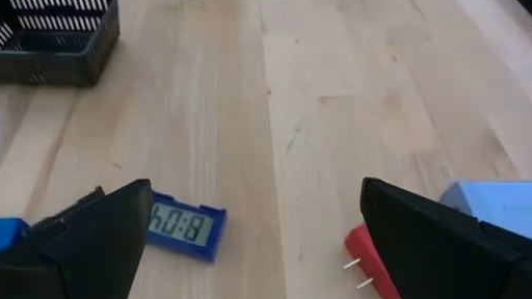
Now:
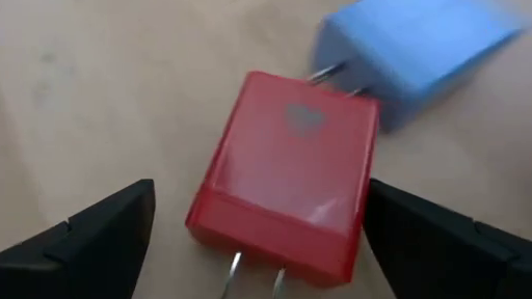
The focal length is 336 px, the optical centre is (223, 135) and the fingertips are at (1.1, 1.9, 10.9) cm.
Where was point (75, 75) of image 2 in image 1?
[308, 145]
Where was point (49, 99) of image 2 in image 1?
[293, 151]
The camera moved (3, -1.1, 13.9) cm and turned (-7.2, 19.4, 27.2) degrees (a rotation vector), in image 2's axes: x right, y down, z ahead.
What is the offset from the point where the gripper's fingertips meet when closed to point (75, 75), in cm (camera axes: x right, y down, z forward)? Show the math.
Match in image 1: (308, 145)
Lens distortion: small
Corrected for the turn = (308, 145) rotated by (7.2, -19.4, -27.2) degrees = (182, 91)
Shift in x = 182 - 75 = 107 px
Pixels from centre = 182 - 223 = -41 px
Depth = (focal length * move right - pixels from centre * move ahead) / shift = (336 * 3 - (-41) * 13.9) / 107 = (1008 - (-569.9)) / 107 = 1577.9 / 107 = 14.7 cm
Right of the camera = (x - centre x) * depth / focal length = (75 - 223) * 14.7 / 336 = -6.5 cm
Down from the camera = (y - centre y) * depth / focal length = (75 - 135) * 14.7 / 336 = -2.6 cm
From the fingertips = (right, down, depth) - fingertips = (-6.5, -2.6, 14.7) - (1.1, 1.9, 10.9) = (-7.6, -4.5, 3.8) cm
Would closing now pinch that exact spot? no
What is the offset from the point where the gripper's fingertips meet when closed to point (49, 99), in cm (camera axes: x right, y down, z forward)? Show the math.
Match in image 1: (293, 151)
Lens distortion: small
Corrected for the turn = (293, 151) rotated by (7.2, -19.4, -27.2) degrees = (172, 103)
Shift in x = 172 - 49 = 123 px
Pixels from centre = 172 - 223 = -51 px
Depth = (focal length * move right - pixels from centre * move ahead) / shift = (336 * 3 - (-51) * 13.9) / 123 = (1008 - (-708.9)) / 123 = 1716.9 / 123 = 14.0 cm
Right of the camera = (x - centre x) * depth / focal length = (49 - 223) * 14.0 / 336 = -7.2 cm
Down from the camera = (y - centre y) * depth / focal length = (99 - 135) * 14.0 / 336 = -1.5 cm
From the fingertips = (right, down, depth) - fingertips = (-7.2, -1.5, 14.0) - (1.1, 1.9, 10.9) = (-8.3, -3.4, 3.1) cm
Would closing now pinch that exact spot? no
